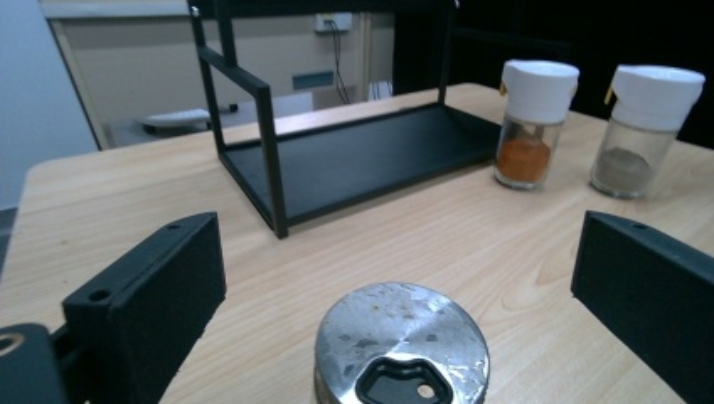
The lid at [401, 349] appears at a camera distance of 4.9 inches.
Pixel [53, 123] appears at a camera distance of 54.1 inches.
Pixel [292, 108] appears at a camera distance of 95.2 inches.
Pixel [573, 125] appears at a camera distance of 26.1 inches.
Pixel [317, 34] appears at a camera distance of 68.7 inches.
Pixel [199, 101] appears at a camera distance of 64.4 inches.
